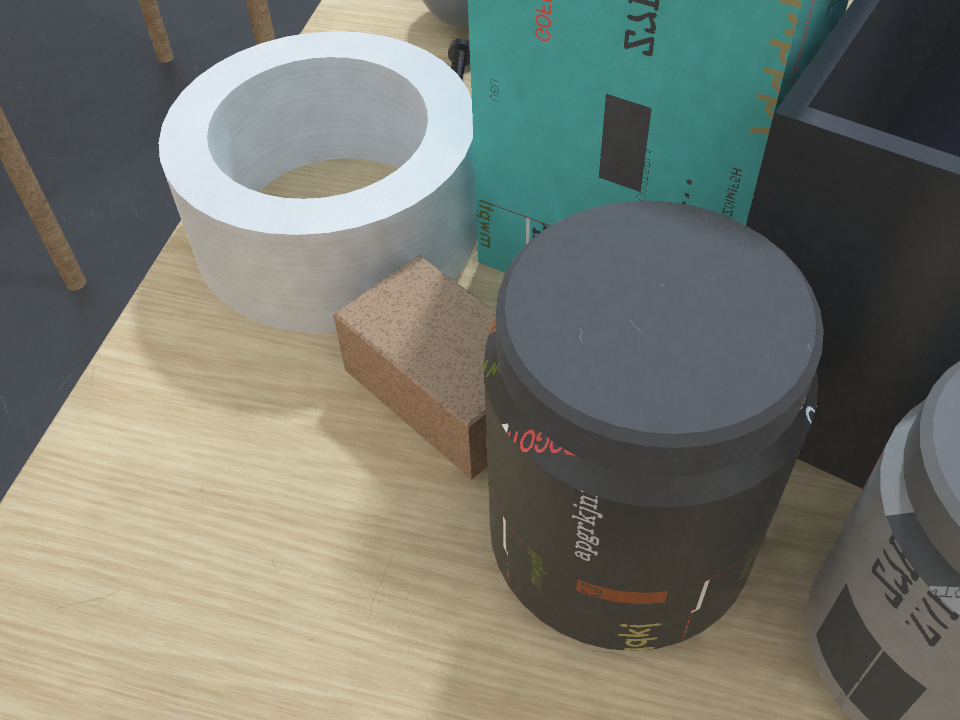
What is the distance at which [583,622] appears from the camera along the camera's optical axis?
0.857ft

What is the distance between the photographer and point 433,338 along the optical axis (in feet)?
1.008

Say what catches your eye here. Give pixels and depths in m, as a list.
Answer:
- box [423, 357]: 0.303 m
- jar [643, 417]: 0.199 m

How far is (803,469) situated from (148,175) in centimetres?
144.2

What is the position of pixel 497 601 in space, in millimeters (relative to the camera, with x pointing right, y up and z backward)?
(5, -69, -286)

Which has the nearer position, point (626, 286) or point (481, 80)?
point (626, 286)

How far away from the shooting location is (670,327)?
21.3 centimetres

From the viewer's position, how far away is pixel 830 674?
25.7 centimetres

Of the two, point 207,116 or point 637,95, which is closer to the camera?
point 637,95

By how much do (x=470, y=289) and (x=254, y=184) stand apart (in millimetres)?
100

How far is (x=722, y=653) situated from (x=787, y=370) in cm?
10.5

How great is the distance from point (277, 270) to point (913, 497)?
0.204 m

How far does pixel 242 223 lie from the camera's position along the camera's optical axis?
1.035 feet

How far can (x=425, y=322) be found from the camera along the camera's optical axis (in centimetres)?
31.1

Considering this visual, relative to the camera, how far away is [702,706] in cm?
26.6

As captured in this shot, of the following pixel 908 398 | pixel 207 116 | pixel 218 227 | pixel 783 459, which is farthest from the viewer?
pixel 207 116

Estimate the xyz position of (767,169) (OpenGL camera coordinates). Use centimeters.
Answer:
(7.0, 4.6, -24.2)

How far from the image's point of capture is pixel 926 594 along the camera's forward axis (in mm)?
205
